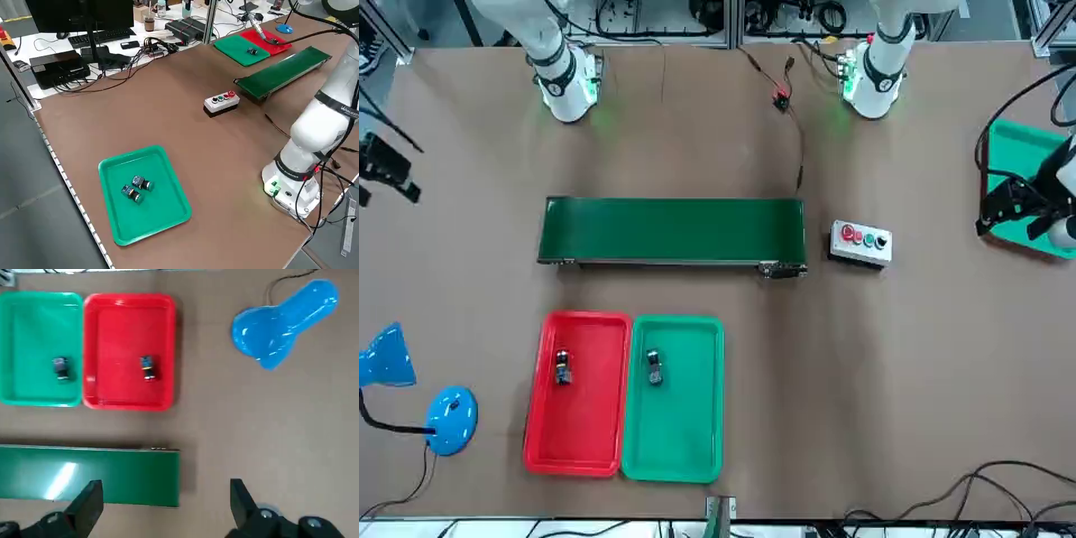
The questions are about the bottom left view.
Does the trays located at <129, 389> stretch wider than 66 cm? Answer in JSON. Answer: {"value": false}
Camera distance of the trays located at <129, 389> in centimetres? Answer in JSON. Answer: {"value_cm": 65.3}
